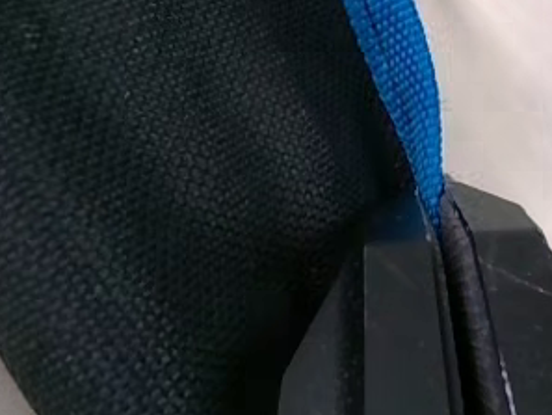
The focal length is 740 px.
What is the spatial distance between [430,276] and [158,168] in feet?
0.105

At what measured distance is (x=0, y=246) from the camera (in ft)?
0.248

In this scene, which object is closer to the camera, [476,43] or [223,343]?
[223,343]

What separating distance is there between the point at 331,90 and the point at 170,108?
23 mm

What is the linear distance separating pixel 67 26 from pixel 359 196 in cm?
4.1

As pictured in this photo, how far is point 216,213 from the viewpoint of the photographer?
0.085 m

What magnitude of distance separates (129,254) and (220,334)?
0.49 inches

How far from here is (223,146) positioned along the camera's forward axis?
0.089 m

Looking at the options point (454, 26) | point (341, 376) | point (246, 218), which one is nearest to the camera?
point (341, 376)

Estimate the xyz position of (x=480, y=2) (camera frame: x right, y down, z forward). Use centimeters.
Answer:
(5.3, -5.3, 18.1)

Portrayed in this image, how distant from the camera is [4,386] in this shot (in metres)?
0.081

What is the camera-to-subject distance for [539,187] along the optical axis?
16.7 centimetres

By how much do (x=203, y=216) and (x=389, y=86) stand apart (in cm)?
3.3

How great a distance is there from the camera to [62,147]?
3.07 inches

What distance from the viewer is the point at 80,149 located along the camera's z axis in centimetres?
7.9

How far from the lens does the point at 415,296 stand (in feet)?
0.230

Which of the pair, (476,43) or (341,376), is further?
(476,43)

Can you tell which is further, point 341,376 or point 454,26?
point 454,26

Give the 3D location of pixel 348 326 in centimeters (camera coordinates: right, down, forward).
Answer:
(0.7, 1.1, 7.1)

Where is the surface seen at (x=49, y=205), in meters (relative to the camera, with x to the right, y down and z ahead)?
(-0.022, 0.000, 0.076)

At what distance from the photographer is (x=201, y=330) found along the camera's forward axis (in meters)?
0.078

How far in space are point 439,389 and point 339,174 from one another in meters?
0.039

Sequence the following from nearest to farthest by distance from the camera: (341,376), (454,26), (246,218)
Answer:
(341,376) → (246,218) → (454,26)
